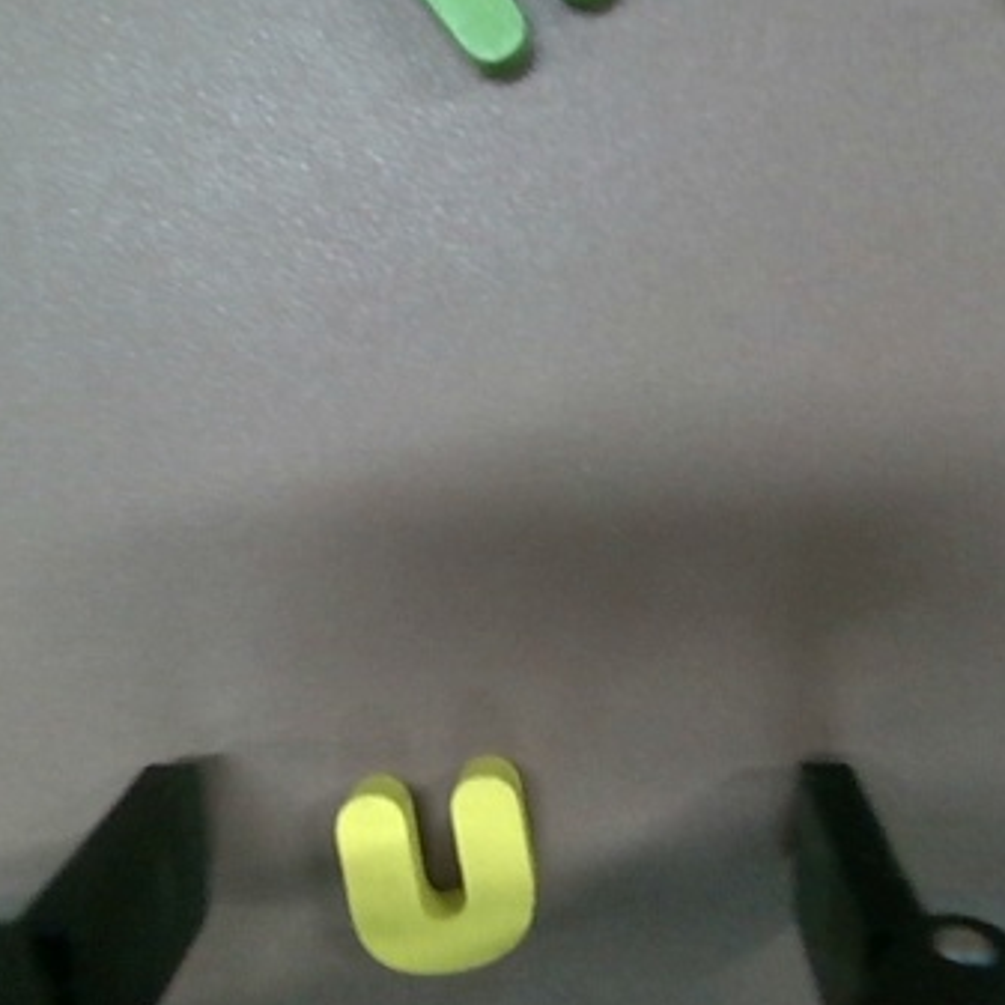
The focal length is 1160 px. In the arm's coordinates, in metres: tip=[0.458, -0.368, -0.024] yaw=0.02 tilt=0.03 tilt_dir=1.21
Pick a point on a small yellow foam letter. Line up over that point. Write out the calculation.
Small yellow foam letter: at (416, 925)
Where the gripper would land: (500, 802)
Gap right in the picture ≈ -0.009 m
Gap up in the picture ≈ -0.007 m
Picture right, in the arm's axes = (cos(yaw), sin(yaw)) = (cos(0.02), sin(0.02)) = (1.000, 0.020)
Picture up, in the arm's axes = (-sin(yaw), cos(yaw)) = (-0.020, 1.000)
Move = gap right × picture right + gap up × picture up = -0.009 × (1.000, 0.020) + (-0.007) × (-0.020, 1.000) = (-0.009, -0.007) m
Goal = tip + move = (0.458, -0.368) + (-0.009, -0.007) = (0.449, -0.375) m
Length of the move = √((-0.009)² + (-0.007)²) = 0.011 m
Lined up to begin with (within 0.02 m)? 0.011 < 0.02, so yes
